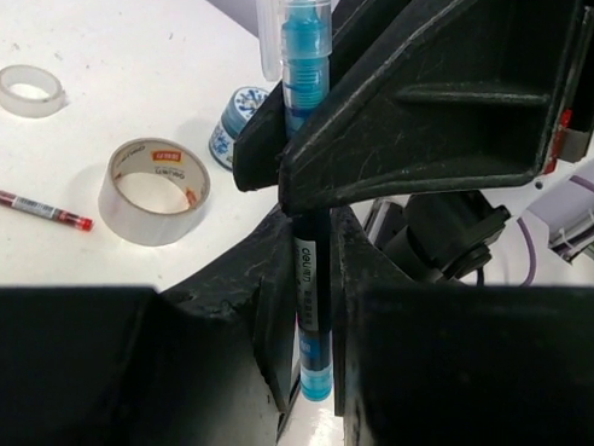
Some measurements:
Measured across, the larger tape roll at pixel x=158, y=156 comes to 8.0 cm.
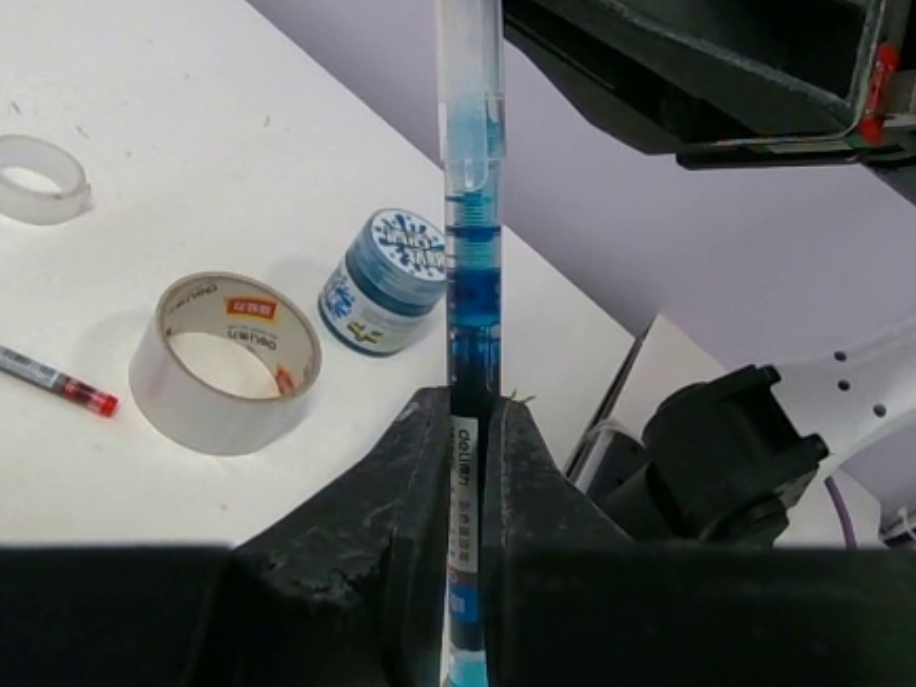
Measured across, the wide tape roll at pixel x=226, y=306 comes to 7.7 cm.
